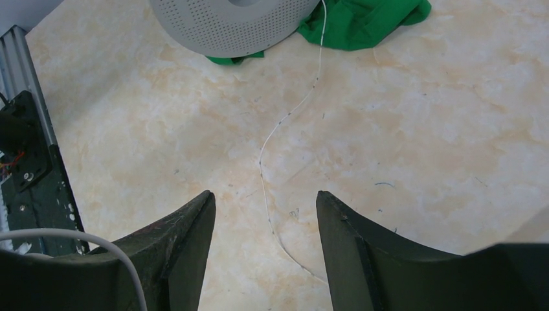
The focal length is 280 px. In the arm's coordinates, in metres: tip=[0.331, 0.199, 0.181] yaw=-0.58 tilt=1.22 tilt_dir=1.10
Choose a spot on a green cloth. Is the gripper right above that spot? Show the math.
Green cloth: at (362, 21)
Going straight down, the gripper lands at: (314, 225)
Error right in the image ≈ 0.071 m
Error up in the image ≈ 0.221 m
Image right, in the arm's axes = (cos(yaw), sin(yaw)) = (cos(-0.58), sin(-0.58)) = (0.836, -0.548)
Image up, in the arm's axes = (-sin(yaw), cos(yaw)) = (0.548, 0.836)
Move = error right × image right + error up × image up = 0.071 × (0.836, -0.548) + 0.221 × (0.548, 0.836) = (0.180, 0.146) m
New position = tip + move = (0.331, 0.199) + (0.180, 0.146) = (0.511, 0.345) m
Distance to move = √(0.180² + 0.146²) = 0.232 m
Lined up (within 0.02 m)? 0.232 ≥ 0.02, so no
